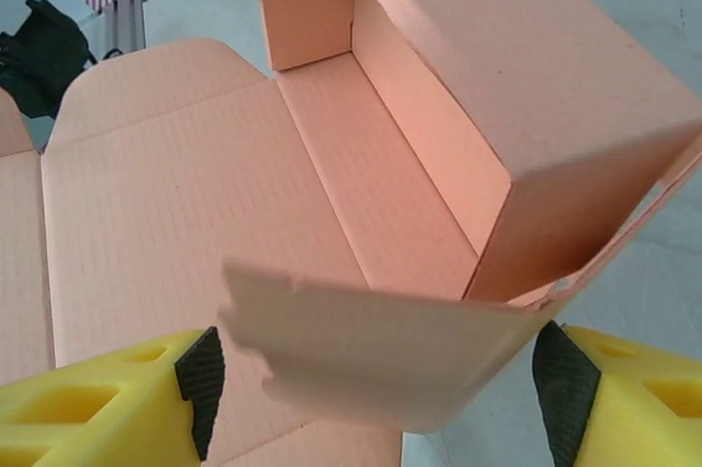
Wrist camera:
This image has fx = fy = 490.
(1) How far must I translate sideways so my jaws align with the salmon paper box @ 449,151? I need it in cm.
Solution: right by 2.5
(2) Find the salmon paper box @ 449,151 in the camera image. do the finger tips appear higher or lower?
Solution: lower
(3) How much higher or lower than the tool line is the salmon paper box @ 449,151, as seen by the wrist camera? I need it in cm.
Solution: up by 0.5
